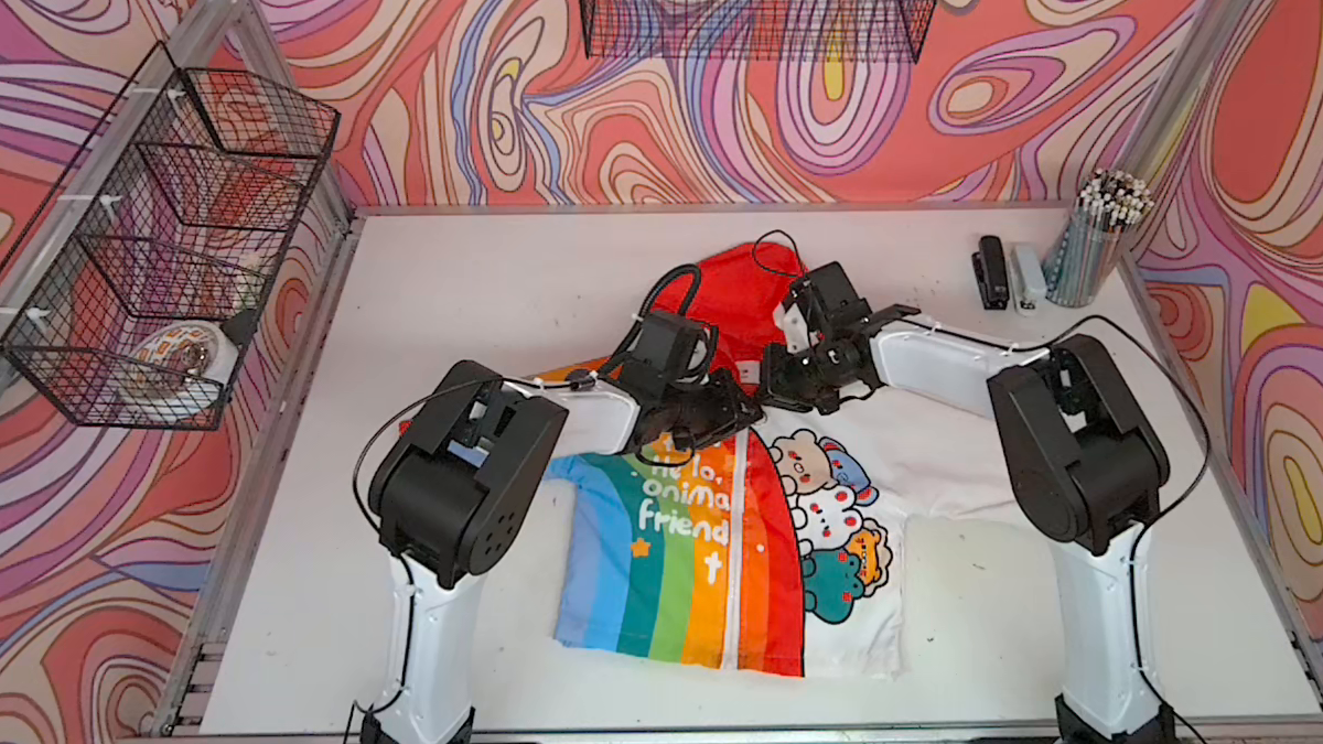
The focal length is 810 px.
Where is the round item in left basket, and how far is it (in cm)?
(190, 362), 71.8 cm
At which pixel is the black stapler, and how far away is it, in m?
(992, 276), 1.101 m
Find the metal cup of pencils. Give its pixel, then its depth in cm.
(1110, 207), 97.6 cm
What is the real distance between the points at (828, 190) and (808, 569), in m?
0.597
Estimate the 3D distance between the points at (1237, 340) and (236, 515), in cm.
123.3
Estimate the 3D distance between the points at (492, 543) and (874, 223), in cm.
81.6
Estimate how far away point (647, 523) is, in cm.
89.8
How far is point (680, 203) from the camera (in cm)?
126.7
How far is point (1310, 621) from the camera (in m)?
0.887
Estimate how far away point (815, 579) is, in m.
0.863
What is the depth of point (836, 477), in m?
0.932
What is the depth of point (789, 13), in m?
1.031
